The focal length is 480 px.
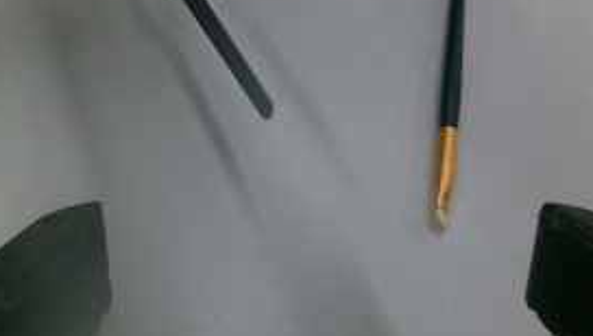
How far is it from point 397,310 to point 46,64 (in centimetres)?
18.0

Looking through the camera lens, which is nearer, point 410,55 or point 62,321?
point 62,321

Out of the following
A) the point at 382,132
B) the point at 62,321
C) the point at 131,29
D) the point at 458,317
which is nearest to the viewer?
the point at 62,321

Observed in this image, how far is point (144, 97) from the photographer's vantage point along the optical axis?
201 millimetres

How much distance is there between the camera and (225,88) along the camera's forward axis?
0.668ft

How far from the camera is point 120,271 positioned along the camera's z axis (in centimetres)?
16.6

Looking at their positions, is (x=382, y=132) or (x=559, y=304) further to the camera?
(x=382, y=132)

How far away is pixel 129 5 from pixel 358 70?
113 millimetres

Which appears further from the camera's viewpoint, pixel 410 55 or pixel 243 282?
pixel 410 55

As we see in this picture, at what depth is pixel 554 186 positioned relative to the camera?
0.186m

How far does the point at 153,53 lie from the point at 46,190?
76 mm

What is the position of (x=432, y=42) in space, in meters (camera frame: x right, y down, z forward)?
(0.061, -0.056, 0.217)

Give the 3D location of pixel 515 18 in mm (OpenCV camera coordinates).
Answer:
(100, -68, 225)

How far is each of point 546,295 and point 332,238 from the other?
90mm

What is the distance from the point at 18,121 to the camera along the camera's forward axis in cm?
19.3

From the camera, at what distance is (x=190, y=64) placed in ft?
0.686

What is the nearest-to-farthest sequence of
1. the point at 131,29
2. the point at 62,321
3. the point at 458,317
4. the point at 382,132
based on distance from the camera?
the point at 62,321
the point at 458,317
the point at 382,132
the point at 131,29

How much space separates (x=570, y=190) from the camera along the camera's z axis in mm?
185

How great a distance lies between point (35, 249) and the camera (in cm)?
7.2

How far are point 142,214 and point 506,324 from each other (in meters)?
0.135

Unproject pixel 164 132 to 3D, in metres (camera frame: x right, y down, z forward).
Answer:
(-0.054, -0.015, 0.193)

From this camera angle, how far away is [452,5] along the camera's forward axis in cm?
22.6

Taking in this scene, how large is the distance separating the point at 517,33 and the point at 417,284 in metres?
0.128
